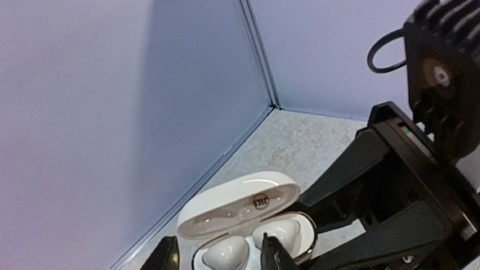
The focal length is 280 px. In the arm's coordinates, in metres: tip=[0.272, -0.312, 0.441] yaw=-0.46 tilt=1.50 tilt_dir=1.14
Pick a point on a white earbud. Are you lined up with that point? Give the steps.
White earbud: pixel (226, 257)
Where the gripper would land if it went straight down: (223, 255)
Offset right in the picture ~ 0.001 m
Offset up in the picture ~ 0.000 m
Picture right, in the arm's axes = (cos(yaw), sin(yaw)) = (cos(-0.46), sin(-0.46)) = (0.896, -0.444)
Picture up, in the arm's axes = (-sin(yaw), cos(yaw)) = (0.444, 0.896)
Move = offset right * picture right + offset up * picture up = 0.001 * (0.896, -0.444) + 0.000 * (0.444, 0.896) = (0.001, 0.000) m
New position = tip + move = (0.272, -0.312) + (0.001, 0.000) = (0.273, -0.312) m
Length of the move = sqrt(0.001**2 + 0.000**2) = 0.001 m
Lined up (within 0.02 m)? 0.001 < 0.02, so yes
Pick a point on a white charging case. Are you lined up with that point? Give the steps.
White charging case: pixel (232, 208)
Where the gripper would land if it went straight down: (223, 255)
Offset right in the picture ~ 0.007 m
Offset up in the picture ~ 0.018 m
Picture right, in the arm's axes = (cos(yaw), sin(yaw)) = (cos(-0.46), sin(-0.46)) = (0.896, -0.444)
Picture up, in the arm's axes = (-sin(yaw), cos(yaw)) = (0.444, 0.896)
Move = offset right * picture right + offset up * picture up = 0.007 * (0.896, -0.444) + 0.018 * (0.444, 0.896) = (0.014, 0.013) m
New position = tip + move = (0.272, -0.312) + (0.014, 0.013) = (0.286, -0.299) m
Length of the move = sqrt(0.014**2 + 0.013**2) = 0.019 m
Lined up (within 0.02 m)? 0.019 < 0.02, so yes
